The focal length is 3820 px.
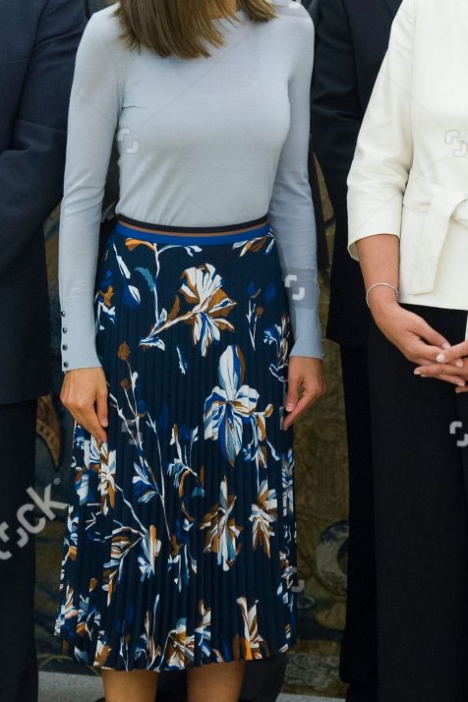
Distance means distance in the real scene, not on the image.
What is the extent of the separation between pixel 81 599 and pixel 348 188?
3.01 feet

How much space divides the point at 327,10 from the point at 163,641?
1534 mm

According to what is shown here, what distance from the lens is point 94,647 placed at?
714cm

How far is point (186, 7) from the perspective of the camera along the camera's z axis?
23.1ft

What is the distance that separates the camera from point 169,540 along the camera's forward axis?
280 inches

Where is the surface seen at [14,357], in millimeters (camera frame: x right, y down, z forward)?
(-435, 13, 7575)

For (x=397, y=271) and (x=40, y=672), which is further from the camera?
(x=40, y=672)

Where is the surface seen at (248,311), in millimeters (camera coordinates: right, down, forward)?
(27, -75, 7203)

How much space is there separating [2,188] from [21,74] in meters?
0.31

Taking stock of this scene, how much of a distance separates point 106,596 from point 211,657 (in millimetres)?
227

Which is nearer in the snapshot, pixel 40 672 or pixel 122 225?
pixel 122 225

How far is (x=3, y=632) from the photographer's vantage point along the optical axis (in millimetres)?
7644

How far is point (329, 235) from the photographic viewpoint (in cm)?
999

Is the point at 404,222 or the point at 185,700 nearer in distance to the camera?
the point at 404,222

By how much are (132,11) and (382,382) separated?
0.85m

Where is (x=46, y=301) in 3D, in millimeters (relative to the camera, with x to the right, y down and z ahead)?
(-384, -102, 7850)

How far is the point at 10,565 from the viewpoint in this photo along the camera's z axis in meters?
7.63

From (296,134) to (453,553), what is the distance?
104 cm

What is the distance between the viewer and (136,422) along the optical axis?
7136 millimetres

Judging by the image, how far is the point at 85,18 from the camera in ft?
26.0

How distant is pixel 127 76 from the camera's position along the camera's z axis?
718 centimetres
